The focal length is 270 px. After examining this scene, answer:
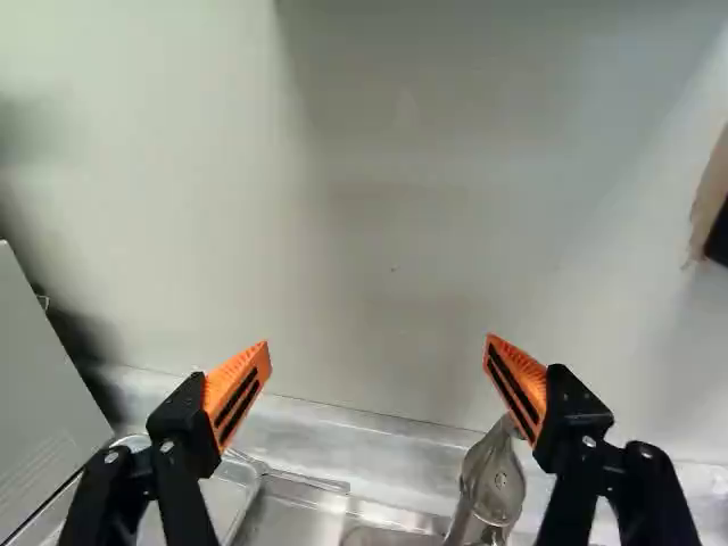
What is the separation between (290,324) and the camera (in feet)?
1.04

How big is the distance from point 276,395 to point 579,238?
1.278 feet

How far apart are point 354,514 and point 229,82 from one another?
0.47 meters

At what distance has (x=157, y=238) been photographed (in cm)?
30.2

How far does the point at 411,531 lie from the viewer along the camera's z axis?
0.31 m

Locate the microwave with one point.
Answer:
(40, 410)

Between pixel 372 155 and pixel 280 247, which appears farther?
pixel 280 247

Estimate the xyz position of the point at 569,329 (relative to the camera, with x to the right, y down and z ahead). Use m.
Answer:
(0.185, 0.044, 0.256)

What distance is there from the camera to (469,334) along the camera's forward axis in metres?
0.28

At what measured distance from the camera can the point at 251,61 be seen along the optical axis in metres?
0.21

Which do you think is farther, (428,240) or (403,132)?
(428,240)

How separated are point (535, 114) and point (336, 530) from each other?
0.46 m

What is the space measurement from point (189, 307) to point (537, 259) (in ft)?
1.27

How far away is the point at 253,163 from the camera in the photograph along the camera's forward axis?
246 mm

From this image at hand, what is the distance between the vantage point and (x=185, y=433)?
108 millimetres

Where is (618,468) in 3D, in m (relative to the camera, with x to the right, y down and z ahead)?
(0.092, 0.070, 0.100)

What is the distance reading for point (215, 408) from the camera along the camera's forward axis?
122mm

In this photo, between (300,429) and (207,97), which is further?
(300,429)
